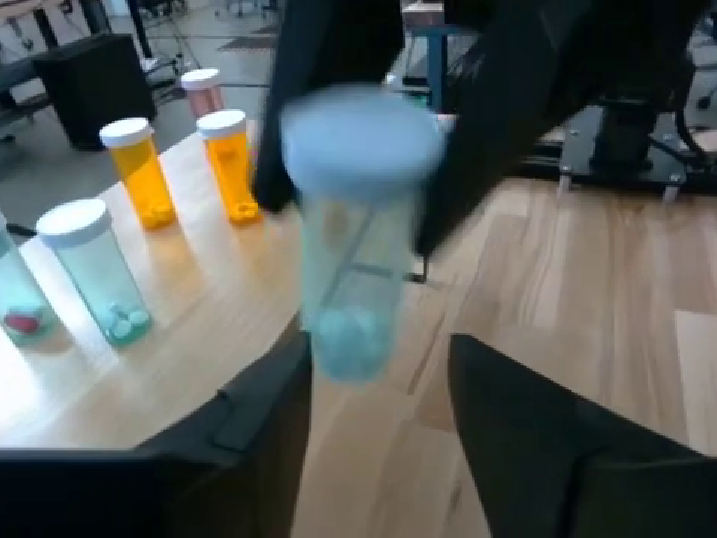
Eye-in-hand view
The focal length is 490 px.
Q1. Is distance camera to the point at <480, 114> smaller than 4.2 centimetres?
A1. No

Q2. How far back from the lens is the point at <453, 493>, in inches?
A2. Roughly 11.7 inches

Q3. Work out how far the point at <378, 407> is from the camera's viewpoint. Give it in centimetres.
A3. Roughly 35.0 centimetres

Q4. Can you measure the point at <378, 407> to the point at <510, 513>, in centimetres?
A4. Roughly 28.0 centimetres

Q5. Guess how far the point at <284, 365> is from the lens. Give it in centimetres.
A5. Roughly 8.5 centimetres

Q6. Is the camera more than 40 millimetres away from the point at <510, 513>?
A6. Yes

